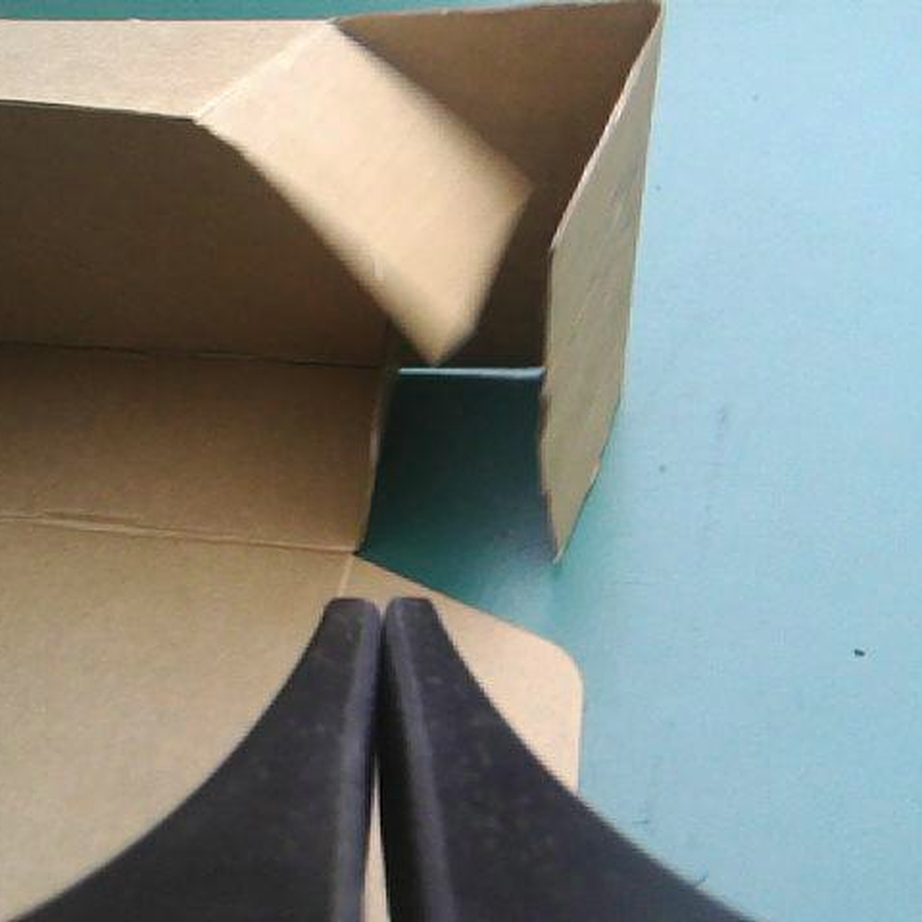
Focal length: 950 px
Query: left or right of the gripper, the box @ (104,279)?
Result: Left.
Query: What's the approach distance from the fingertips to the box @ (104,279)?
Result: 309 millimetres.
